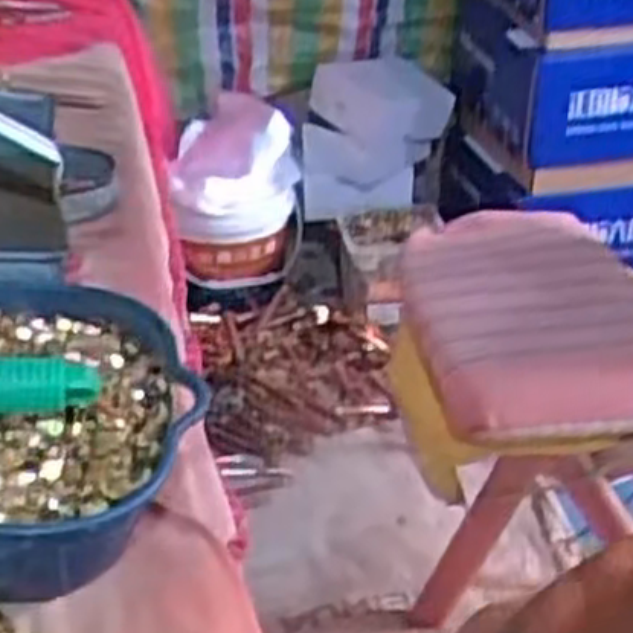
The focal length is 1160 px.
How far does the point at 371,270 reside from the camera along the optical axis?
5.360ft

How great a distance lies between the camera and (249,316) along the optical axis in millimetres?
1718

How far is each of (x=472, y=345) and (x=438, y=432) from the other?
90 millimetres

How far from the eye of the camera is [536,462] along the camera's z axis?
1.09 metres

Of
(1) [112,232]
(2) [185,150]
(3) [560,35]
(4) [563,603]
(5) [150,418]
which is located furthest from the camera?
(2) [185,150]

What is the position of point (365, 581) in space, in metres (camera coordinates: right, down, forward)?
(0.054, 0.293, 1.276)

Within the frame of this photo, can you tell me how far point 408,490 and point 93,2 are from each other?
736 mm

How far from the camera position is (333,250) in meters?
1.94

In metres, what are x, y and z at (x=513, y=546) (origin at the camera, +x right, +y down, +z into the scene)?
(0.220, 0.258, 1.282)

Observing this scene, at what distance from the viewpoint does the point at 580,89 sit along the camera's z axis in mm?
1611

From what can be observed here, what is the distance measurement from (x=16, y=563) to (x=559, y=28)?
1.24 m

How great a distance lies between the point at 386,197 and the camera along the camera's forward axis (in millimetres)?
1879

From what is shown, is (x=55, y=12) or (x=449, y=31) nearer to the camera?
(x=55, y=12)

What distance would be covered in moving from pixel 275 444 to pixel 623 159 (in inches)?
26.32

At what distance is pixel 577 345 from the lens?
43.90 inches

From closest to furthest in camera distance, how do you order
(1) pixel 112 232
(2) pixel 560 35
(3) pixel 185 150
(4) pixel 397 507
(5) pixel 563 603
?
(5) pixel 563 603 → (1) pixel 112 232 → (4) pixel 397 507 → (2) pixel 560 35 → (3) pixel 185 150

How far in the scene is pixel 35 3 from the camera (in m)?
1.49

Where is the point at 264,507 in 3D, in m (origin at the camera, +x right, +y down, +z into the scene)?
(-0.061, 0.227, 1.387)

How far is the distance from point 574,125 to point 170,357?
3.585ft

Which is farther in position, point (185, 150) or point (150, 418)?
point (185, 150)

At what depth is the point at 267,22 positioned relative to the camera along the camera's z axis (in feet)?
6.07

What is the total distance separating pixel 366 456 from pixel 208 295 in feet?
1.24

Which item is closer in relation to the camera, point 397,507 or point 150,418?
point 150,418
